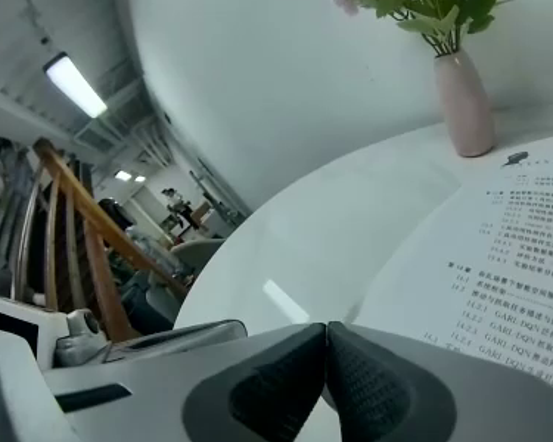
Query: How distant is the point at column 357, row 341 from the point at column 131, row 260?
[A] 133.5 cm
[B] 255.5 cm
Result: [B] 255.5 cm
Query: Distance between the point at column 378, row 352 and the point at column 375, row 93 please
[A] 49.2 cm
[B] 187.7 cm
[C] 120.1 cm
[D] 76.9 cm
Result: [A] 49.2 cm
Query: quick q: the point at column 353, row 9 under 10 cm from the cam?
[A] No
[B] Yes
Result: [A] No
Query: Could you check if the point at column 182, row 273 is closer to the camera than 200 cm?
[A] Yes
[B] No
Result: [B] No
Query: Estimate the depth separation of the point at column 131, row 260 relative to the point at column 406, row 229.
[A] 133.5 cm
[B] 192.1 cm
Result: [B] 192.1 cm
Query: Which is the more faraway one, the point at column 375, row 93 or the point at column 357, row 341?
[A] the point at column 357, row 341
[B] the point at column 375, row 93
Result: [B] the point at column 375, row 93
